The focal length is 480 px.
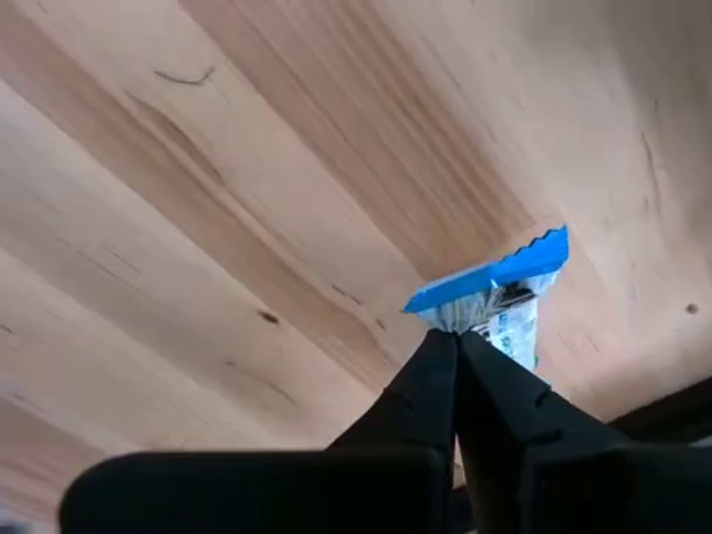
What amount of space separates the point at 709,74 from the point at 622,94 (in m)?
0.021

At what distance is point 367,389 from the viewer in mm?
174

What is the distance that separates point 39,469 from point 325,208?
17.0cm

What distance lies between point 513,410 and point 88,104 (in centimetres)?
11.5

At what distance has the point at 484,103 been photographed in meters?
0.112

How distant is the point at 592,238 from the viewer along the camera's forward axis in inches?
5.21

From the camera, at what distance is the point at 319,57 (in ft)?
0.358

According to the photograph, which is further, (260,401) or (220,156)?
(260,401)

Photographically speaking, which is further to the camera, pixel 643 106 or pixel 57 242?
pixel 57 242

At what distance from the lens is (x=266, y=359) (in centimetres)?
16.6

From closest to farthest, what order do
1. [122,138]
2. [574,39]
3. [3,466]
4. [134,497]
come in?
[134,497], [574,39], [122,138], [3,466]

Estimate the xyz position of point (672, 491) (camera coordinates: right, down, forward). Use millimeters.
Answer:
(24, 17, 33)

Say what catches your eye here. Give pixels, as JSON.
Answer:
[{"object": "blue-silver candy", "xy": [500, 297]}]

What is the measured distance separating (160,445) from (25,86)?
136mm

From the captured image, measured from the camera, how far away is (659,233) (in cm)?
13.0

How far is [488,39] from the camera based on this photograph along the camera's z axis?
104 millimetres

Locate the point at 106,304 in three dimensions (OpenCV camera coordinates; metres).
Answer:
(-0.075, 0.012, 0.155)

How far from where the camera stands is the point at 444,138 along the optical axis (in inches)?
4.65
